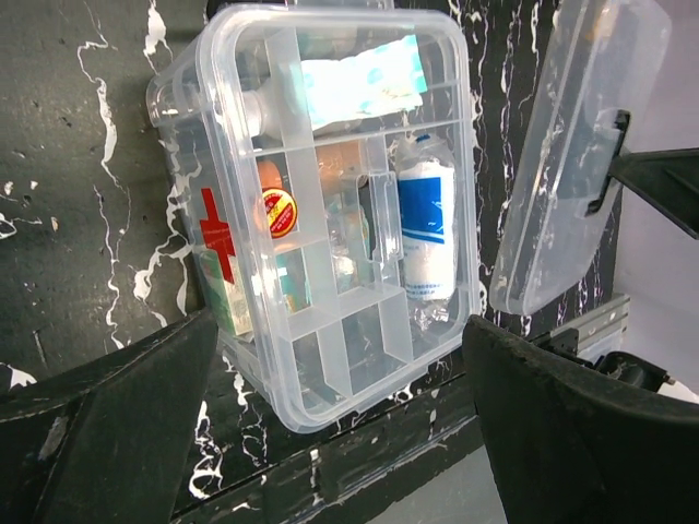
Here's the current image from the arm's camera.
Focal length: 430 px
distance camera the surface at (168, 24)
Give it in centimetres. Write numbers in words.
twenty-seven centimetres
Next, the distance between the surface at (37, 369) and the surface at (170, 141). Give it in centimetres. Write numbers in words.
sixteen centimetres
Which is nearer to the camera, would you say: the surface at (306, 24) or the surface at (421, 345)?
the surface at (306, 24)
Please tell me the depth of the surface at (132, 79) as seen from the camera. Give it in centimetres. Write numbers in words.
twenty-six centimetres
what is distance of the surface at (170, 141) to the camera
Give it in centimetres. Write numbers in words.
twenty-eight centimetres
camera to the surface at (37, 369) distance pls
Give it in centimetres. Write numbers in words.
twenty-six centimetres
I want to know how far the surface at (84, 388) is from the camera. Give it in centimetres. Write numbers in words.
eight centimetres
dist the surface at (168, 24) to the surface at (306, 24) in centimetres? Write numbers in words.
thirteen centimetres
